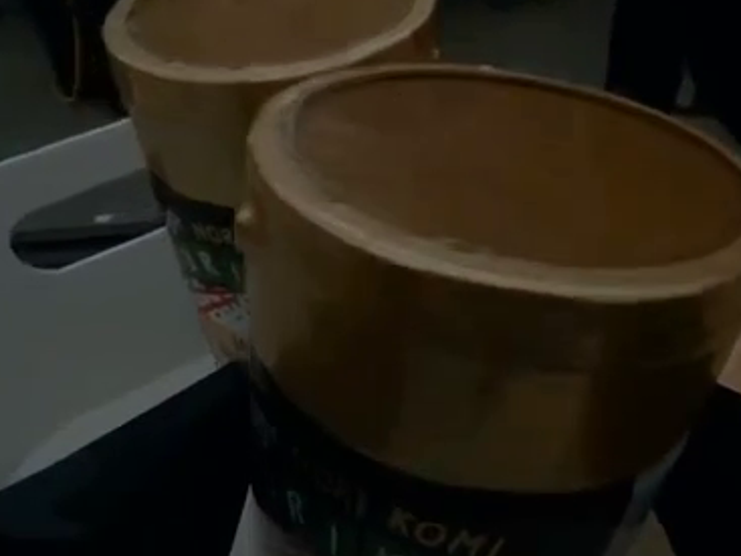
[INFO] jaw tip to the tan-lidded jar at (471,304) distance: 2 inches
